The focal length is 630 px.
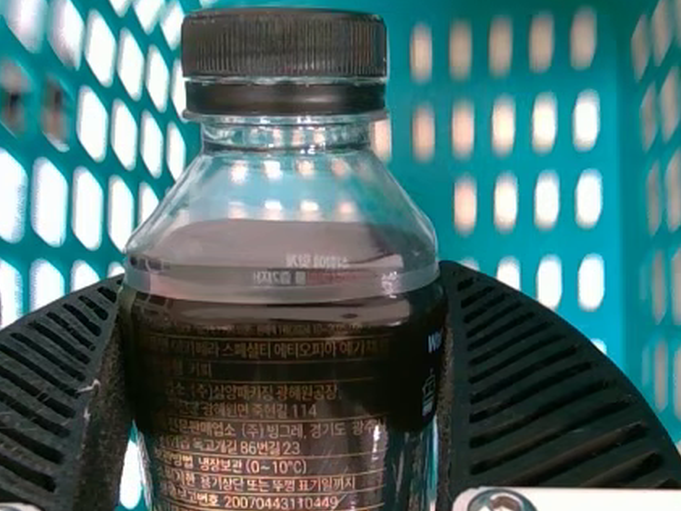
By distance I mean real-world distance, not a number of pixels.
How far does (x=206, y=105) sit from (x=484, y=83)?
204 mm

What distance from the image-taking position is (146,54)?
252mm

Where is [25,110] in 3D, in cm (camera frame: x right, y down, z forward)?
(-9.7, -4.4, 19.4)

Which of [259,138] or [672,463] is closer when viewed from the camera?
[672,463]

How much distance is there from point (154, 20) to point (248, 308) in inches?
7.72

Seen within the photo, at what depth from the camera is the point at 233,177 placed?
10.8 centimetres

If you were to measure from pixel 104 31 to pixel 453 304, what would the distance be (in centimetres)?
17.9

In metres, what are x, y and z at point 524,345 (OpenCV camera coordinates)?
(0.031, 0.015, 0.106)

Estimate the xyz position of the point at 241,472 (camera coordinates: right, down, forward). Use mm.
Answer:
(-16, 36, 102)

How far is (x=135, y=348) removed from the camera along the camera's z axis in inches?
4.21

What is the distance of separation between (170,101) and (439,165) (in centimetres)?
12.0

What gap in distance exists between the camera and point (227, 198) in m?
0.107

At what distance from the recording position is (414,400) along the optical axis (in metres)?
0.109

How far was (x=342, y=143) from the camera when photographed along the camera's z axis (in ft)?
0.361

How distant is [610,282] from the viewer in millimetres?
275

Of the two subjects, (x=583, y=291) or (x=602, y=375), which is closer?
(x=602, y=375)

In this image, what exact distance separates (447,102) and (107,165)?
5.85 inches

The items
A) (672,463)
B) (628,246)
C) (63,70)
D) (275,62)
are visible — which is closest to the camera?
(672,463)

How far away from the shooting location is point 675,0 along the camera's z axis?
0.229 metres

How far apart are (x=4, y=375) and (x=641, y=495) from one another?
3.63 inches

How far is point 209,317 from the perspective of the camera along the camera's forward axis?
0.099 meters

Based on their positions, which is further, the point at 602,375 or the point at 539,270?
the point at 539,270

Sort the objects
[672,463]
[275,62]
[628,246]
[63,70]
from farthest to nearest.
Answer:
[628,246], [63,70], [275,62], [672,463]
